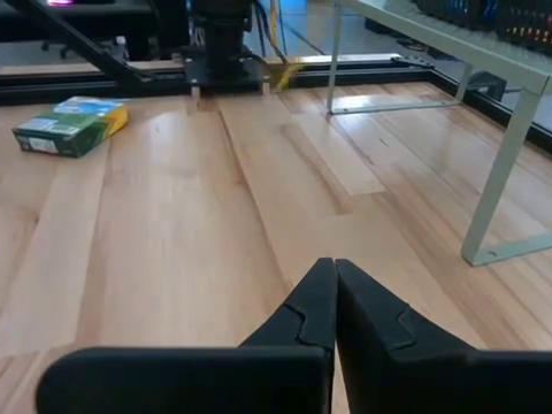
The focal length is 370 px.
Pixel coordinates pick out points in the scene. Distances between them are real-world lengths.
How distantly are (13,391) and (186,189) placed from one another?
0.21 metres

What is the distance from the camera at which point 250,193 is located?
36.8 cm

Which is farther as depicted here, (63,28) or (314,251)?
(63,28)

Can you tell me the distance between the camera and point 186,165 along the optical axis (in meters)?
0.41

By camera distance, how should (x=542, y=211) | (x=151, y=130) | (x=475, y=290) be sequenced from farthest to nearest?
(x=151, y=130) > (x=542, y=211) > (x=475, y=290)

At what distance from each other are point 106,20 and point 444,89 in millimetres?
689

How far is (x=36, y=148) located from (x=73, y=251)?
0.18m

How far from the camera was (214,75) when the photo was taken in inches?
22.65

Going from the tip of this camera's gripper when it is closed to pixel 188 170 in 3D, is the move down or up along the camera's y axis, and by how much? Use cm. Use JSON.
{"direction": "up", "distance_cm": 5.7}

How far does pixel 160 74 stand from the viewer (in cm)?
58.6

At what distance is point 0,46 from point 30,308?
70.0 cm

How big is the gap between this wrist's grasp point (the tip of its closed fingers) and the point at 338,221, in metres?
0.23

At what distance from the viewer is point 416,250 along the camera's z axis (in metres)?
0.30

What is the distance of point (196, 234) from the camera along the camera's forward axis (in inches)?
12.59

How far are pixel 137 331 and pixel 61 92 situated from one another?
43.3 cm

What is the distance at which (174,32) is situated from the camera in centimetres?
84.0

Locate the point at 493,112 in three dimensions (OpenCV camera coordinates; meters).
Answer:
(0.326, -0.142, 0.531)

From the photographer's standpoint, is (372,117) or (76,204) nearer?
(76,204)

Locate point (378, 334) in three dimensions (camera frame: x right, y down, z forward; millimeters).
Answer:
(17, 22, 62)

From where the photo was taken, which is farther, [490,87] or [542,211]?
[490,87]

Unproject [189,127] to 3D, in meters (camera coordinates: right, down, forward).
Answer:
(-0.110, -0.102, 0.485)

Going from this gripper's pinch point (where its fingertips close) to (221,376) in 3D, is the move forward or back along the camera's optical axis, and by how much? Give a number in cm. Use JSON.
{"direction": "back", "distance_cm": 7.3}

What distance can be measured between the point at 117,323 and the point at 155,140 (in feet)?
0.85

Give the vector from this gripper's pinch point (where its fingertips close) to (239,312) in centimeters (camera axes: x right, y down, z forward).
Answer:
(-4.3, 5.2, 14.6)

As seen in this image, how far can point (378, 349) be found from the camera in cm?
6.1

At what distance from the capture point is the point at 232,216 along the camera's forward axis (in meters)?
0.34

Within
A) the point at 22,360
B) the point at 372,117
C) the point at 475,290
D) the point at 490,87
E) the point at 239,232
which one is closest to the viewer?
the point at 22,360
